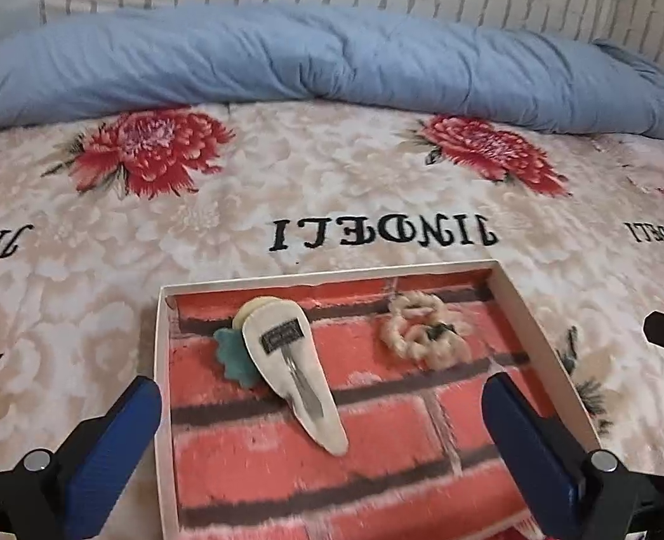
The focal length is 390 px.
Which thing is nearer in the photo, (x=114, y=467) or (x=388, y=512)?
(x=114, y=467)

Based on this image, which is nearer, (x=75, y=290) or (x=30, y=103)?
(x=75, y=290)

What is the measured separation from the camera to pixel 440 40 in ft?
2.333

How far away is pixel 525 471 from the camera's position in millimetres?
78

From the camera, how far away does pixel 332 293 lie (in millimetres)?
358

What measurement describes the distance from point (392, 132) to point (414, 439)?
1.678ft

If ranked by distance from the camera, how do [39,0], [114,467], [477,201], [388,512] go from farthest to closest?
[39,0] > [477,201] > [388,512] > [114,467]

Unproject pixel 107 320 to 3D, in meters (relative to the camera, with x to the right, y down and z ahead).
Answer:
(-0.201, 0.046, 0.310)

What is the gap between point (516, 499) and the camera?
0.246m

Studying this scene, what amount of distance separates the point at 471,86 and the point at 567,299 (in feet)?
1.583

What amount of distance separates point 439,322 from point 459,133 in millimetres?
479

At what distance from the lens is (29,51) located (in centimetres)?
51.2

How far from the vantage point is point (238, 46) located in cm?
59.3

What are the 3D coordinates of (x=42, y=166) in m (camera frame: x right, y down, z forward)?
(-0.450, -0.162, 0.473)

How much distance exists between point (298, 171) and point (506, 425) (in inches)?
18.17

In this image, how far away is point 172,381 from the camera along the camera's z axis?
0.922ft

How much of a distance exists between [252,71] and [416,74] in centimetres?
30.4

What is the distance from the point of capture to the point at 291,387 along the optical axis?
277 mm

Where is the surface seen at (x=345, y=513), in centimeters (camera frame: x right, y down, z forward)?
(1.1, 16.7, 23.2)

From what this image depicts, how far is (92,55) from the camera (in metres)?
0.542

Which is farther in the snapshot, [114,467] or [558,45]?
[558,45]

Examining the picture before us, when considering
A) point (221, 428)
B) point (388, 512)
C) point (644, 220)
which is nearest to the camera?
point (388, 512)

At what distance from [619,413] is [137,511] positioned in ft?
1.451
